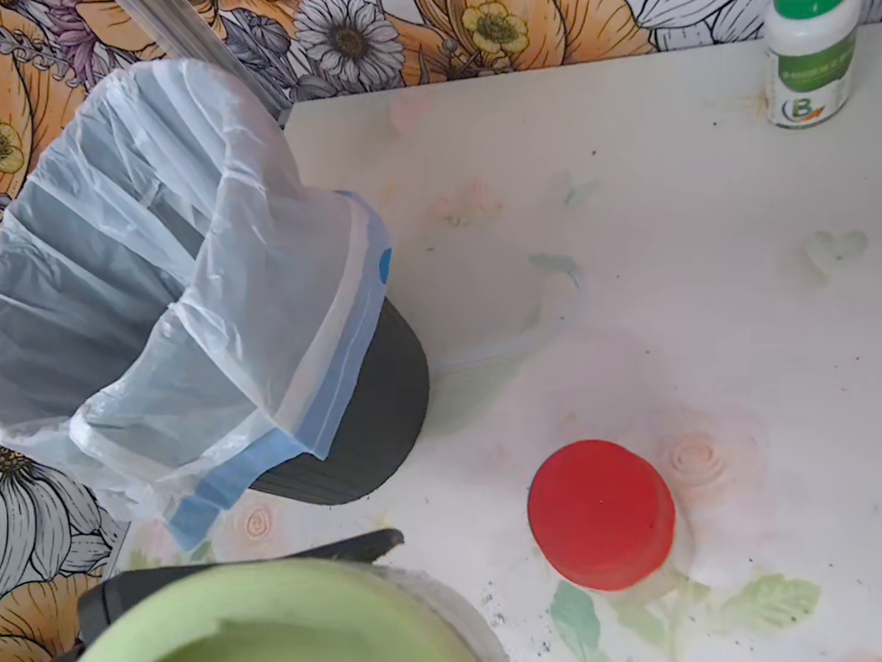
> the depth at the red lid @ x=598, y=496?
It's about 30.9 cm away.
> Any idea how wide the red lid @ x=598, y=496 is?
Just about 6.7 cm.
